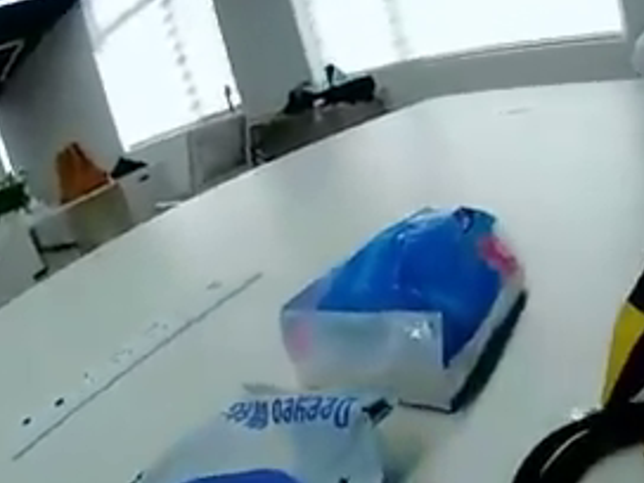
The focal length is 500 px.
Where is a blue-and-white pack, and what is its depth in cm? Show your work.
Location: (401, 320)
Opposite edges: (358, 248), (465, 390)
Apparent size = sqrt((465 - 358)**2 + (390 - 248)**2) = 178 px
Real size ~ 9.2 cm
Depth = focal length * real size / apparent size = 500 * 9.2 / 178 = 25.8 cm
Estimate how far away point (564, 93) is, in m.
1.262
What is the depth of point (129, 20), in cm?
352.6
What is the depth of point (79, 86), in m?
4.125
